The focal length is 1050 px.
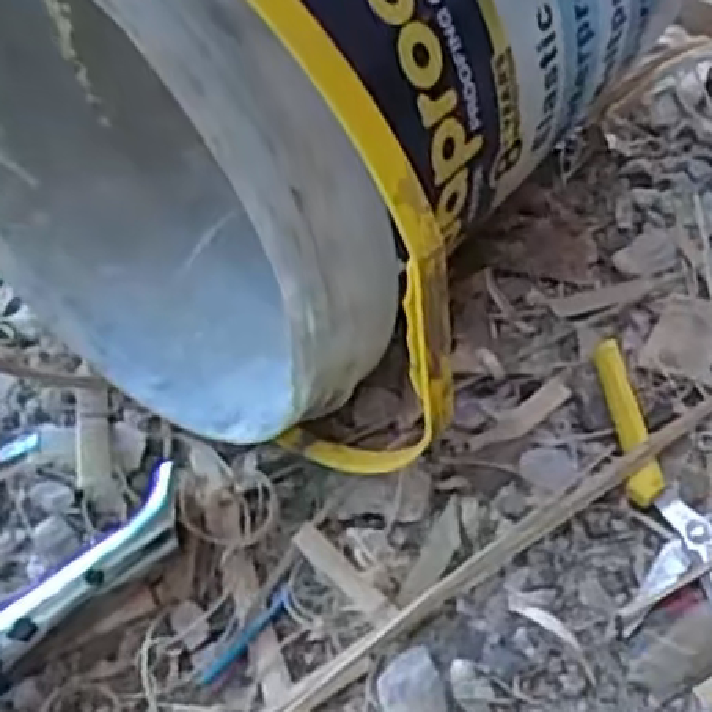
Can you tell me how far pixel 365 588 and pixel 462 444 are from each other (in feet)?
0.34

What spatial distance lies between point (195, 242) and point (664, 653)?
14.35 inches

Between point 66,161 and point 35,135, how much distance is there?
2.3 centimetres

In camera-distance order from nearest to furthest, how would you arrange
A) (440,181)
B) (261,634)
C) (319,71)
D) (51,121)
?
(319,71) < (440,181) < (261,634) < (51,121)

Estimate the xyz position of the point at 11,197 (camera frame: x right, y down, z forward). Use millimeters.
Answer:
(-194, -91, 621)

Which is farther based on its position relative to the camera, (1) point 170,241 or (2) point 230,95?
(1) point 170,241

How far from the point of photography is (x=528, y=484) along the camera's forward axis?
1.833 ft

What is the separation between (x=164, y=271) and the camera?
0.65 m

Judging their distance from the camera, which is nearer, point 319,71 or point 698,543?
point 319,71

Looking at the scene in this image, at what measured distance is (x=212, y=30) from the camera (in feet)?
1.24

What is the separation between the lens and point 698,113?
73.1 cm

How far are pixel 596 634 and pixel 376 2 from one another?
0.31m

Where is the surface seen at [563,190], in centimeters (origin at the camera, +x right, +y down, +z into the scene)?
(14.0, -11.1, 69.2)

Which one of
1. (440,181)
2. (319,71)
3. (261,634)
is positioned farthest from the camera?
(261,634)

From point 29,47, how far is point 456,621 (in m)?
0.39

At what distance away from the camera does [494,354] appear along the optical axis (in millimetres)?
591

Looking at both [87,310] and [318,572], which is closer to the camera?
[318,572]

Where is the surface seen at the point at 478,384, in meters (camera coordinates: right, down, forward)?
(0.071, 0.016, 0.600)

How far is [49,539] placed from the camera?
561 millimetres

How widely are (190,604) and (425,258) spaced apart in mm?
257

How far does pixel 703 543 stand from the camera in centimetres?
51.7

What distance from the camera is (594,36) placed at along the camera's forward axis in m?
0.54

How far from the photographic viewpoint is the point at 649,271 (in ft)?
2.11
